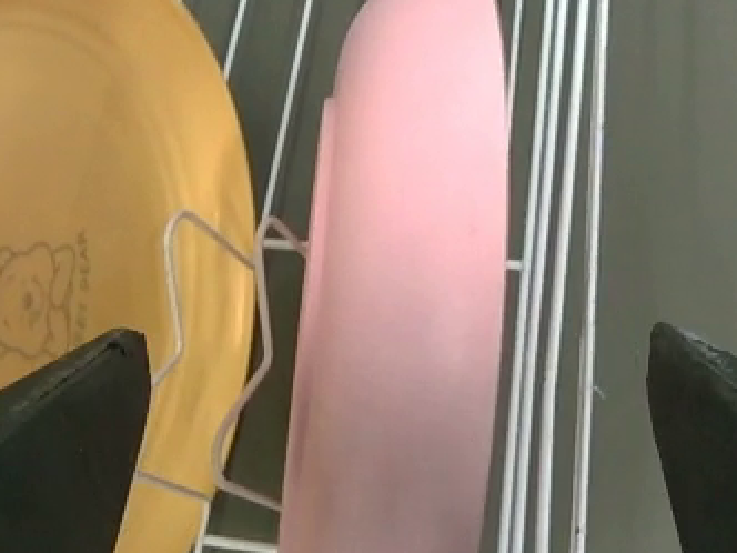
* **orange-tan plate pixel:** x=3, y=260
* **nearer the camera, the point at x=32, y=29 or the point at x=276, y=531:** the point at x=32, y=29
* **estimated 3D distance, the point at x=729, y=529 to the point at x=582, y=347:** 8.4 inches
